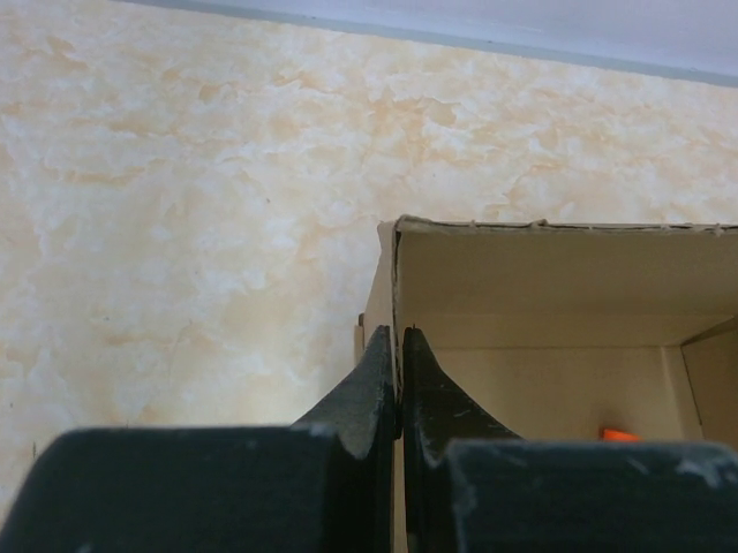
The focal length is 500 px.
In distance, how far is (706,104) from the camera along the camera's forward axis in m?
0.463

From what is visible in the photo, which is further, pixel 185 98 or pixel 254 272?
pixel 185 98

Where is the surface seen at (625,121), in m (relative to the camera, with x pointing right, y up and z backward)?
(0.241, 0.146, -0.450)

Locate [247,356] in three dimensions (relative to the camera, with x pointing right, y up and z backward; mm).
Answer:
(-85, -56, -358)

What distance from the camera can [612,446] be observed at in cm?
3.2

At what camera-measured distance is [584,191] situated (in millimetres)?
420

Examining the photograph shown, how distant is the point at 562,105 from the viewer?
0.452 metres

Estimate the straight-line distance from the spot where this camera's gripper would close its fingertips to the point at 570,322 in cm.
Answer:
18.2

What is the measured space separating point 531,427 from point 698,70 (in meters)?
0.428

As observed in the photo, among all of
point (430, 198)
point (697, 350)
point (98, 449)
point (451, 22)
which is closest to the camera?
point (98, 449)

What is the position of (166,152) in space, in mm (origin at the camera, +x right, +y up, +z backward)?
(-163, 100, -412)

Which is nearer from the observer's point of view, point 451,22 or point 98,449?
point 98,449

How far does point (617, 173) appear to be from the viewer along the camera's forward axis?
0.428 metres

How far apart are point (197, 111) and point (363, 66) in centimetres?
15.2

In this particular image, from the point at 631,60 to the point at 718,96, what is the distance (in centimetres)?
9.2

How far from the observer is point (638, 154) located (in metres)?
0.437

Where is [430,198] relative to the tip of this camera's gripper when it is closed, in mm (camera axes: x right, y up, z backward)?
(42, 84, -261)

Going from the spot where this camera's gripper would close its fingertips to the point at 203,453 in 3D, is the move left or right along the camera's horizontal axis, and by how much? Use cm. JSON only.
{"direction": "left", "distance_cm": 2.1}

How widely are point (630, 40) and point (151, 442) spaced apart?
0.577 meters

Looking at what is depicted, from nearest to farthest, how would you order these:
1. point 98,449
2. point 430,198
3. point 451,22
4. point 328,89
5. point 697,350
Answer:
point 98,449 < point 697,350 < point 430,198 < point 328,89 < point 451,22

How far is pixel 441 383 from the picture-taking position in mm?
100

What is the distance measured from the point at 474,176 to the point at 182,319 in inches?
10.11

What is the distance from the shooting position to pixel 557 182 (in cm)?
42.2

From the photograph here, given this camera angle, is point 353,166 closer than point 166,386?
No

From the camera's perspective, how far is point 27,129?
0.413 m

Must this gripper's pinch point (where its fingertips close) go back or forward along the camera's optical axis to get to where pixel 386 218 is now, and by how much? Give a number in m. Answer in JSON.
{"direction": "forward", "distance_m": 0.252}

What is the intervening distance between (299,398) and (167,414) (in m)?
0.087
